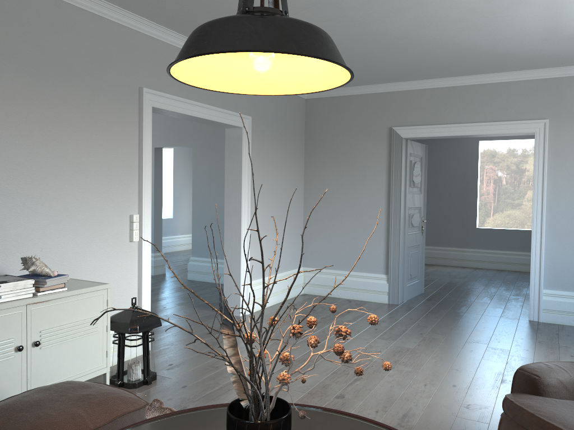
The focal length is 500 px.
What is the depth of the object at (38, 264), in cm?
293.4
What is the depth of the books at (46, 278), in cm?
294.0
